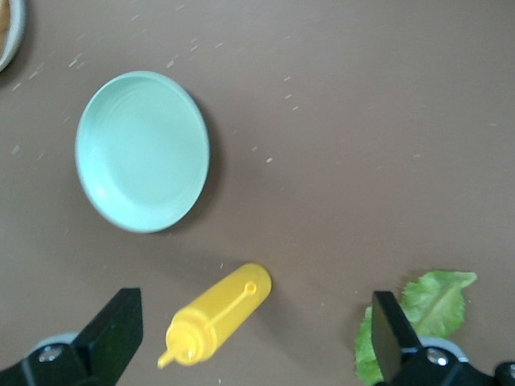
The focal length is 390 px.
**If I jog the gripper right, will it be heading away from the blue plate seen at [143, 142]? (Y/N)**
Y

**Would carrying the yellow squeeze bottle to the blue plate seen at [143, 142] move it farther from the camera or closer to the camera?**
farther

**Determine whether the blue plate seen at [143, 142] is down or up from the yellow squeeze bottle in the image.**
up

**Determine whether the yellow squeeze bottle must be displaced right or left in the image frame to align with the gripper.**
right

